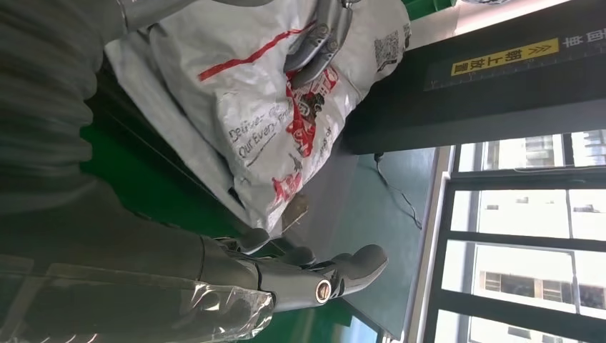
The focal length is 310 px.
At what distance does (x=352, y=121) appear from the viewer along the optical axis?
378 millimetres

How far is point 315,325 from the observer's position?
444 mm

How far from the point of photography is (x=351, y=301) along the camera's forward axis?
43.9 cm

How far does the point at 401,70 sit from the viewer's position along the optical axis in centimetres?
38.4

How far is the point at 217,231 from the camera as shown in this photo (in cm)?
33.8

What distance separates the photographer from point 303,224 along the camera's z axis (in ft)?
1.03

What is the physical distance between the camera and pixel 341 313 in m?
0.49
